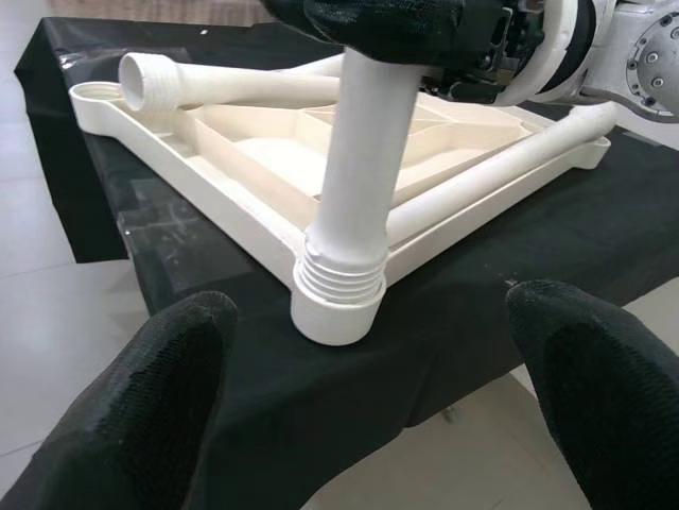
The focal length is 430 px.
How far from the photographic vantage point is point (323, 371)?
24.6 cm

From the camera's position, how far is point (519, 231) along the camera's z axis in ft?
1.297

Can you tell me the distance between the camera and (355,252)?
0.746 feet

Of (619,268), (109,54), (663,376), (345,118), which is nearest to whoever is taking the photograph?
(663,376)

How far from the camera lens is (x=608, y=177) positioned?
545mm

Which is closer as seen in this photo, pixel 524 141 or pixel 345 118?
pixel 345 118

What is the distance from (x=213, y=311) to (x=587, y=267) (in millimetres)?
369

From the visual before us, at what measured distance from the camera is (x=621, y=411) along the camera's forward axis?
67 millimetres

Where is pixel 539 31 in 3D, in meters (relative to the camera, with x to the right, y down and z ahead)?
(0.079, -0.093, 0.179)

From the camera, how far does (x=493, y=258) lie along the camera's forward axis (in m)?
0.354

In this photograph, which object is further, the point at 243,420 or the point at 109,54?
the point at 109,54

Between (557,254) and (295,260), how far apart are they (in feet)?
0.777

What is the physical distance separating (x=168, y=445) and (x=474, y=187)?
1.078 feet

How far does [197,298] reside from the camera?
0.089 m

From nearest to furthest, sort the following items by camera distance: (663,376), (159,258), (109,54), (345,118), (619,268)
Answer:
(663,376) < (345,118) < (159,258) < (619,268) < (109,54)

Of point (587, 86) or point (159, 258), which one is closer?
point (587, 86)

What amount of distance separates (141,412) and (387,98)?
0.514 feet

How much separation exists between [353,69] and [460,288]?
192mm

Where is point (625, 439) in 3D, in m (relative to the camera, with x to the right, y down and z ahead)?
(0.042, 0.028, 0.065)

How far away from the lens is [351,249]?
226 mm

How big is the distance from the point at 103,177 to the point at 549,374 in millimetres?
394

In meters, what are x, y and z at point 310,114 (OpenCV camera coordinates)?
(-0.041, -0.148, 0.455)

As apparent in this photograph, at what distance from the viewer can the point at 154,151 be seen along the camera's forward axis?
365mm
